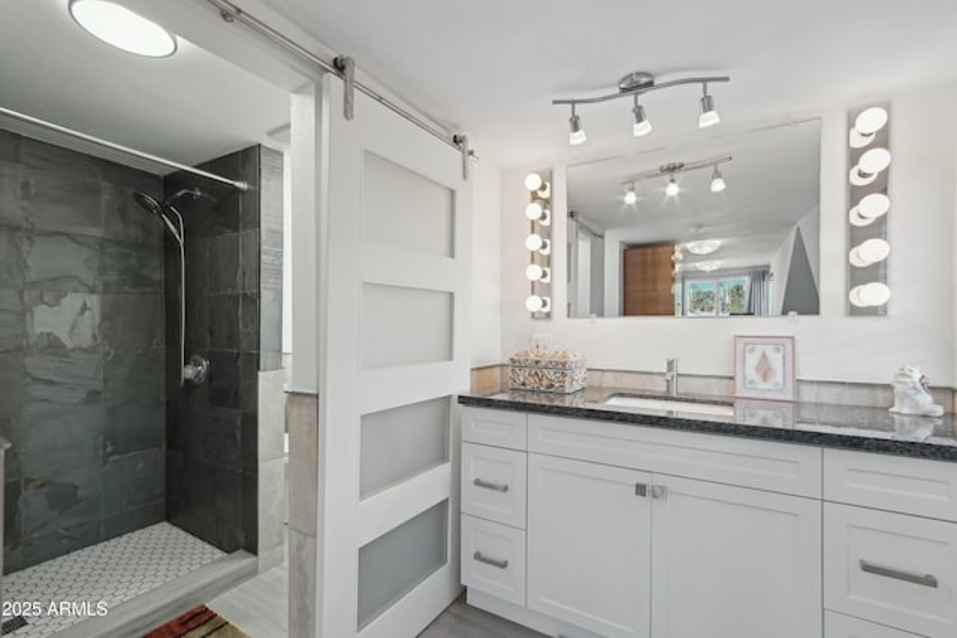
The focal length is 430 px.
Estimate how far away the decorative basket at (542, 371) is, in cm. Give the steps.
Edges: (509, 367), (586, 374)
True size ~ 36.7 cm
Size in the image = sqrt((586 - 509)**2 + (374 - 367)**2) = 77 px
Depth = focal length * true size / size in the image = 430 * 36.7 / 77 = 204.9 cm
